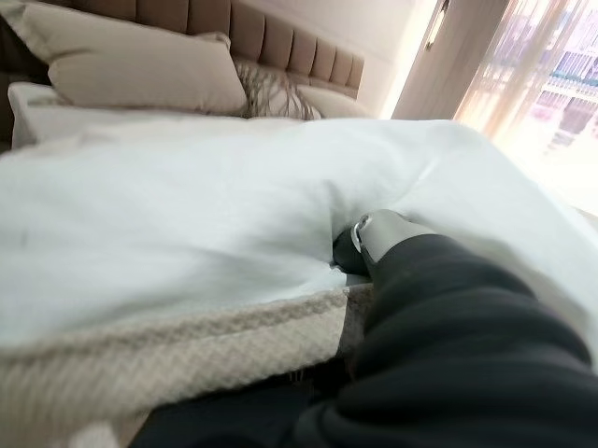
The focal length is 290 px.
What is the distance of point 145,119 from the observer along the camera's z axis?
742mm

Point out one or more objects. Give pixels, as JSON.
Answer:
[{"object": "beige woven cover", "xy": [140, 364]}, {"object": "duvet", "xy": [187, 215]}, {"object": "padded headboard", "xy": [280, 33]}, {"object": "beige pillow", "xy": [131, 65]}]
